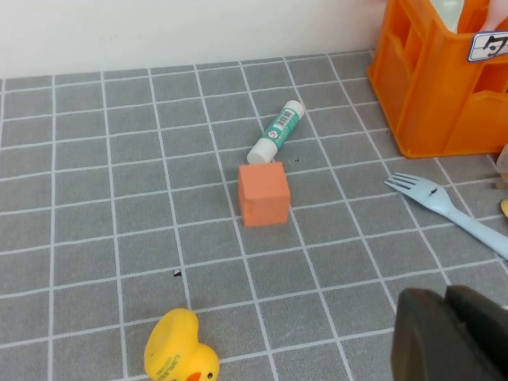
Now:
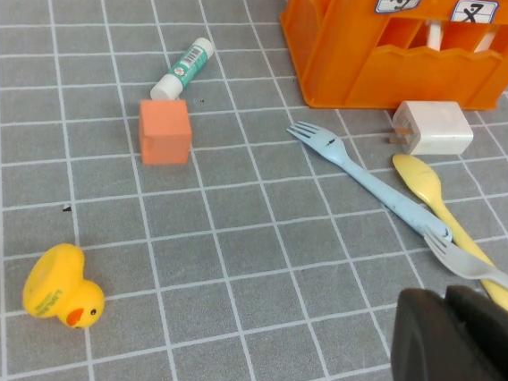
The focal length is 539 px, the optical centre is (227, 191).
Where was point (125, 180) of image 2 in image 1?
[229, 242]
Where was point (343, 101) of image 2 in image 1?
[442, 149]
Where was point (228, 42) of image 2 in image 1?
[317, 101]
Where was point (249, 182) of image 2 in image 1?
[351, 237]
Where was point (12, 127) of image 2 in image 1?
[125, 199]
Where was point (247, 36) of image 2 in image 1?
[335, 93]
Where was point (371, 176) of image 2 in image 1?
[480, 225]
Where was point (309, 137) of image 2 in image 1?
[409, 188]
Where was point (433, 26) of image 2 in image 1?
out of view
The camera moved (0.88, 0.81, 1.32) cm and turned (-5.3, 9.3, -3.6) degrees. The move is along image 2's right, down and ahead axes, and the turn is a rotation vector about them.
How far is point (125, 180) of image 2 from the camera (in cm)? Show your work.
In image 1: (229, 242)
Lens distortion: small
With the camera's turn undone = (229, 242) rotated by (5.3, -9.3, 3.6) degrees = (139, 190)
Disparity in x = 139 − 125 = 14 px
Pixels from centre = 139 − 227 = -88 px
Depth = (focal length × move right − pixels from centre × move ahead) ÷ disparity = (539 × 0.88 − (-88) × 1.32) ÷ 14 = (474.32 − (-116.16)) ÷ 14 = 590.48 ÷ 14 = 42.2 cm
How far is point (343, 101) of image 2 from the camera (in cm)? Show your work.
In image 1: (442, 149)
Lens distortion: small
With the camera's turn undone = (442, 149) rotated by (5.3, -9.3, 3.6) degrees = (351, 112)
Disparity in y = 112 − 101 = 11 px
Pixels from centre = 112 − 191 = -79 px
Depth = (focal length × move down − pixels from centre × move ahead) ÷ disparity = (539 × 0.81 − (-79) × 1.32) ÷ 11 = (436.59 − (-104.28)) ÷ 11 = 540.87 ÷ 11 = 49.2 cm
